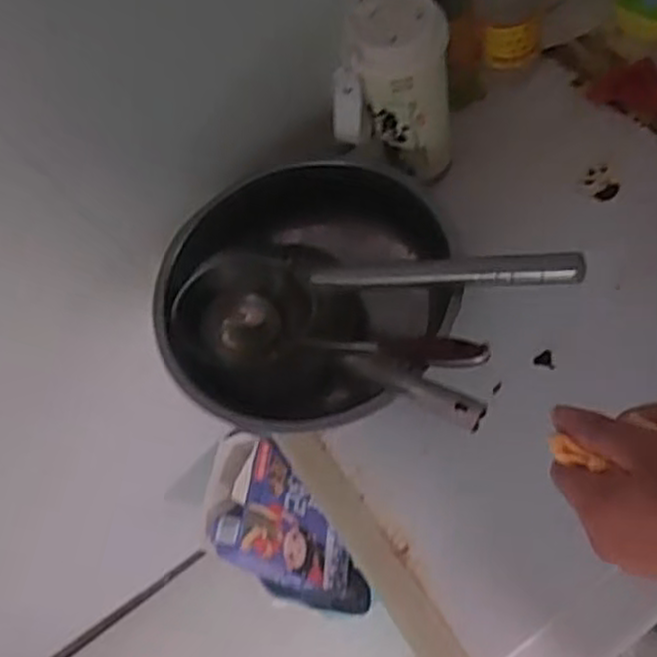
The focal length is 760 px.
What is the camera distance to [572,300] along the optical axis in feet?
2.211

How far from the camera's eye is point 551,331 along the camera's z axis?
0.670 metres

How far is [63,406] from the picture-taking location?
4.691 feet

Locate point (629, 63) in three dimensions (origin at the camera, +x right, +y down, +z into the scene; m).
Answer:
(0.333, -0.294, 0.797)

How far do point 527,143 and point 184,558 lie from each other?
1160 millimetres

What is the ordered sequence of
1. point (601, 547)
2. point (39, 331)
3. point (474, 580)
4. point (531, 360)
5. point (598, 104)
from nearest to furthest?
point (601, 547) < point (474, 580) < point (531, 360) < point (598, 104) < point (39, 331)

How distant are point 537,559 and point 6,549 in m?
1.194

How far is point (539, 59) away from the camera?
2.642ft

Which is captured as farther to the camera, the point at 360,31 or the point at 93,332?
the point at 93,332

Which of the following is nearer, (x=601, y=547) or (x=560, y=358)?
(x=601, y=547)

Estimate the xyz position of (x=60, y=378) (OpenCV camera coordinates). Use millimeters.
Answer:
(-457, 84, 1398)

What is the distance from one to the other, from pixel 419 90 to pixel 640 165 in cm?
26.0

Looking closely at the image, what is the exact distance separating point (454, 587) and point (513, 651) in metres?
0.065

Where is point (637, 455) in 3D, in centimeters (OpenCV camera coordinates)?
(17.4, 7.1, 41.2)

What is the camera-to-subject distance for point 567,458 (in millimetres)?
452

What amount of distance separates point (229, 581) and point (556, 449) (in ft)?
3.913

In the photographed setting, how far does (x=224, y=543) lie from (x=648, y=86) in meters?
0.820

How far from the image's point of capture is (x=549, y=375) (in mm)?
668

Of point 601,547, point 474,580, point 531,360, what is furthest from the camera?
point 531,360

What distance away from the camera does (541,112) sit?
30.58 inches

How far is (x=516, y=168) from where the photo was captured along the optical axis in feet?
2.430

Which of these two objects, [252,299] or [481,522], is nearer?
[481,522]

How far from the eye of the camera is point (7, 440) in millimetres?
1443
